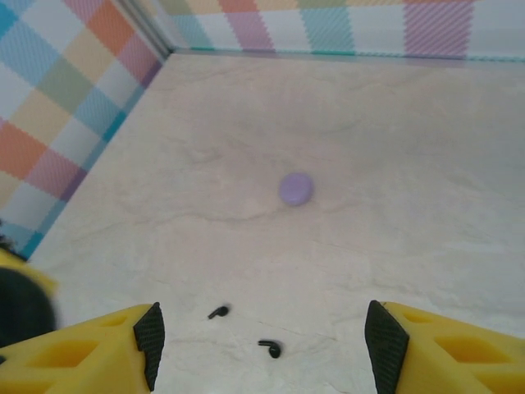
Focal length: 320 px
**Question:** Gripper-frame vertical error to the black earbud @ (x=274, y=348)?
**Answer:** 10.4 inches down

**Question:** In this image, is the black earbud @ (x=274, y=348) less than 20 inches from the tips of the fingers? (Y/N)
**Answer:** Y

